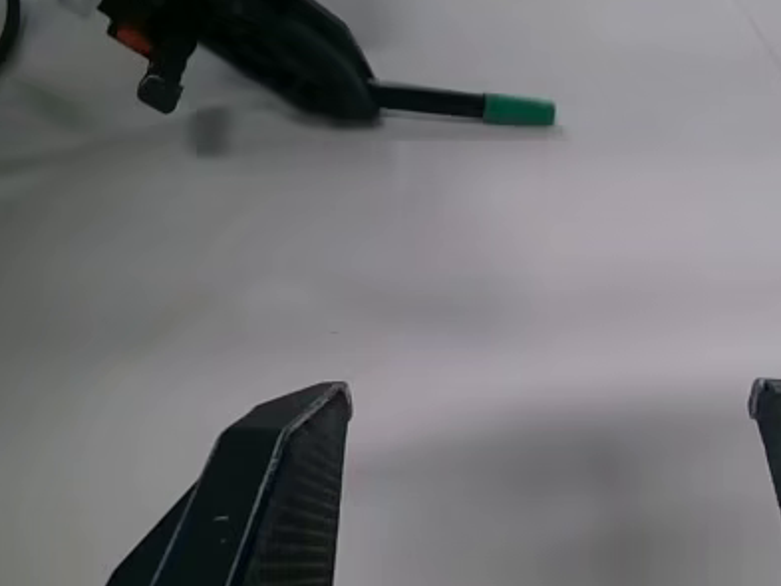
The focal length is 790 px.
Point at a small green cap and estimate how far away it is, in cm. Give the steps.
Location: (505, 110)
Edge pixels: (486, 108), (555, 115)
Apparent size = sqrt((555 - 486)^2 + (115 - 108)^2) = 69 px
Actual size: about 3.1 cm
Depth = focal length * actual size / apparent size = 790 * 3.1 / 69 = 35.5 cm
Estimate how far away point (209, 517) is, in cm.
6.7
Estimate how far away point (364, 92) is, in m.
0.32
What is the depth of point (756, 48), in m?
0.41
